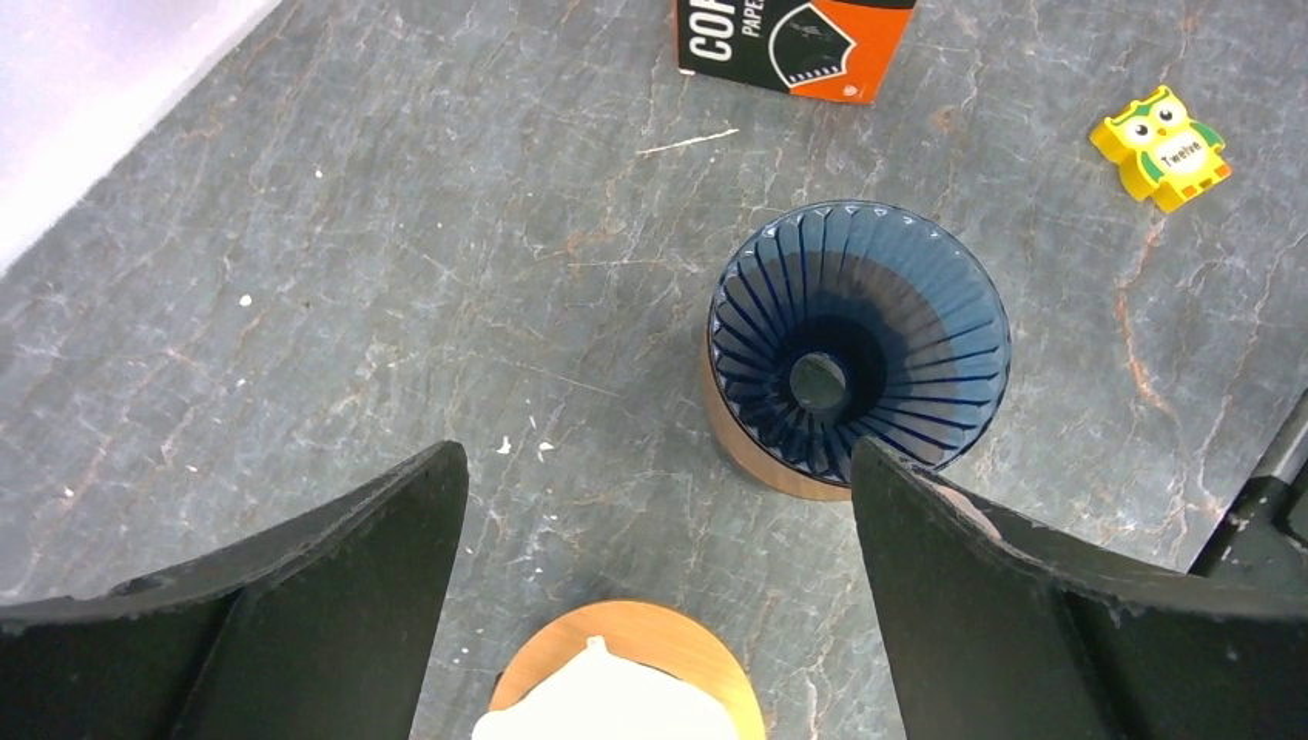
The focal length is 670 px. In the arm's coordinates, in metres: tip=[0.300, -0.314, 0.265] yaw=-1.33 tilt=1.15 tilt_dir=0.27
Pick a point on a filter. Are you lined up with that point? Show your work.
Filter: pixel (859, 346)
Where the gripper would land if lowered vertically: (691, 514)
Gap right in the image ≈ 0.073 m
Gap up in the image ≈ 0.058 m
Image right, in the arm's axes = (cos(yaw), sin(yaw)) = (cos(-1.33), sin(-1.33)) = (0.238, -0.971)
Image up, in the arm's axes = (-sin(yaw), cos(yaw)) = (0.971, 0.238)
Move = gap right × image right + gap up × image up = 0.073 × (0.238, -0.971) + 0.058 × (0.971, 0.238) = (0.074, -0.057) m
New position = tip + move = (0.300, -0.314) + (0.074, -0.057) = (0.374, -0.371) m
Distance to move = √(0.074² + (-0.057)²) = 0.093 m
Lined up (within 0.02 m)? 0.093 ≥ 0.02, so no
